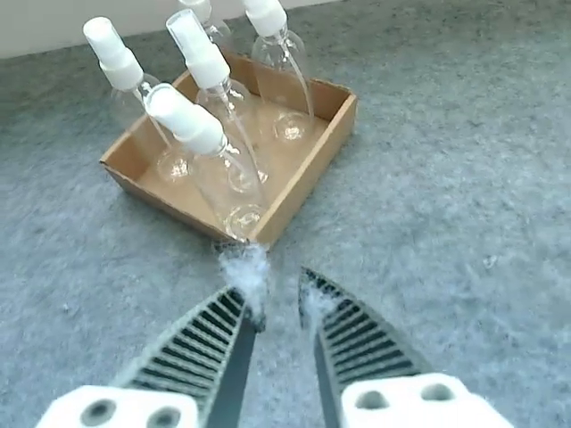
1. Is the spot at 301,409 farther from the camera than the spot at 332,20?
No.
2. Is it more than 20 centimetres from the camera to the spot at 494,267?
Yes.
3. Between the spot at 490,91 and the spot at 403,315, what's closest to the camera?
The spot at 403,315.
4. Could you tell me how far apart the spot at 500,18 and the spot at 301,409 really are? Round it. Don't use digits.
Thirty-eight centimetres.
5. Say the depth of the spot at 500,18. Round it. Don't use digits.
Thirty-eight centimetres.
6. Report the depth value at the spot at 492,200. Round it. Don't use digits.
Twenty-nine centimetres.
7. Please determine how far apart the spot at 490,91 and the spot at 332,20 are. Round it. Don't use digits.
Seventeen centimetres.
